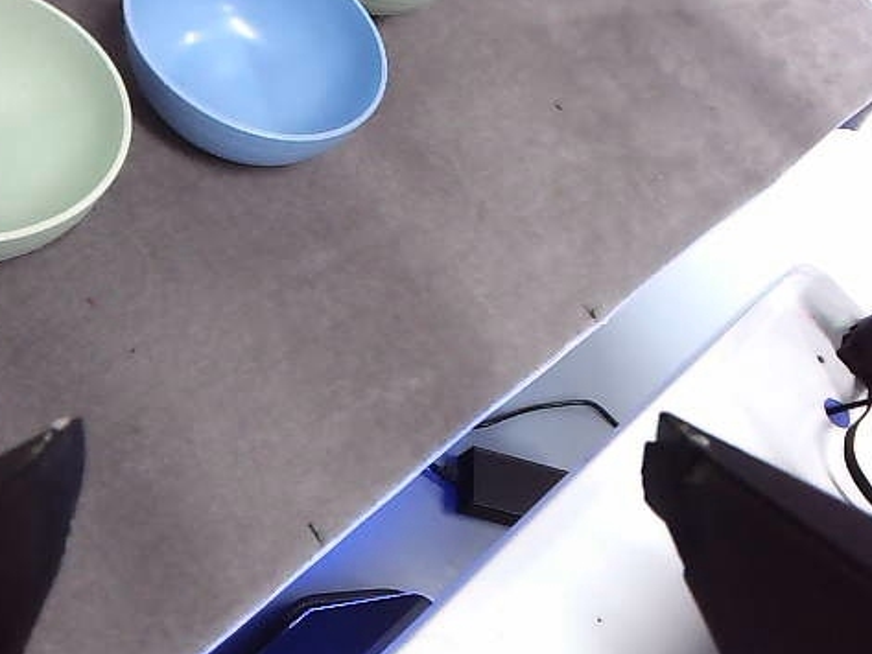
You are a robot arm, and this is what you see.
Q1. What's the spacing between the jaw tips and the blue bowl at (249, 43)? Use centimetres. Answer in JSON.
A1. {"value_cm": 38.6}

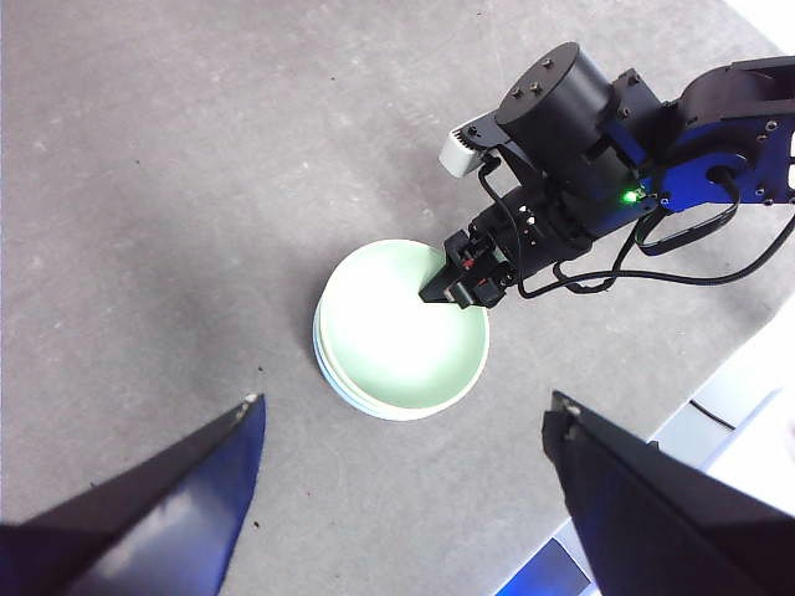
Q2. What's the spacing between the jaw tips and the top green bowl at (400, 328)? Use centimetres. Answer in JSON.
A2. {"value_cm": 34.9}

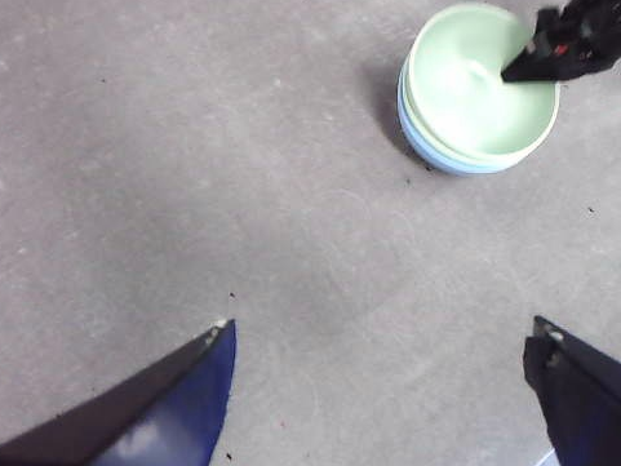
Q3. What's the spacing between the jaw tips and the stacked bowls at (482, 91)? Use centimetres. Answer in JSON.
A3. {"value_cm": 44.9}

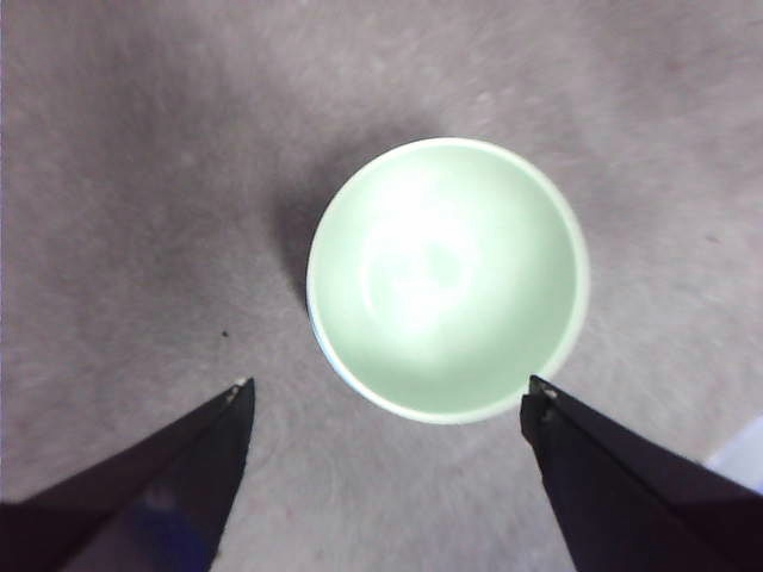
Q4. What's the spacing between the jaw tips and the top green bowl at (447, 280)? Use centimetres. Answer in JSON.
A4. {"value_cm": 21.9}

